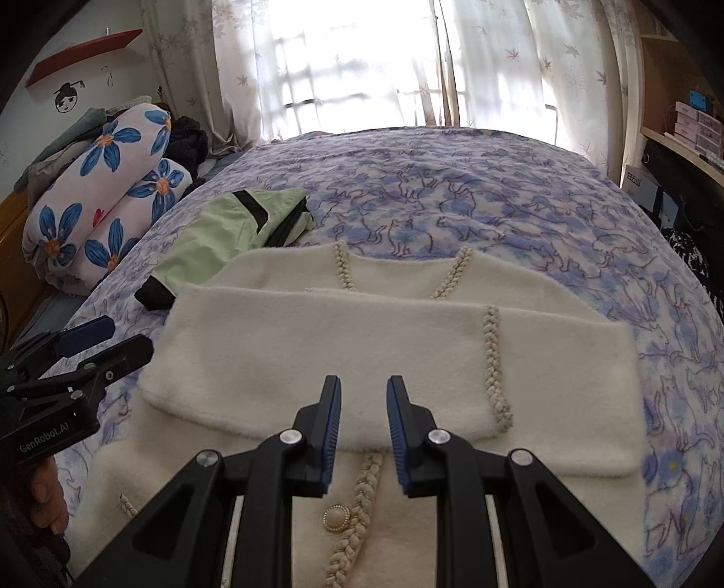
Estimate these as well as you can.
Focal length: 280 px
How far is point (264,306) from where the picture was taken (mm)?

Close to 305 mm.

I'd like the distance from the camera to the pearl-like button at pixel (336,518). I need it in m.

Roughly 0.154 m.

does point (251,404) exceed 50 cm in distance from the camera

No

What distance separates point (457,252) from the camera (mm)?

It's about 369 mm away.

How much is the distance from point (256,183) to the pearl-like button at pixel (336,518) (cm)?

Straight line: 77.0 cm.

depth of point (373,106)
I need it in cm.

Point (373,106) sits about 100.2 cm away.

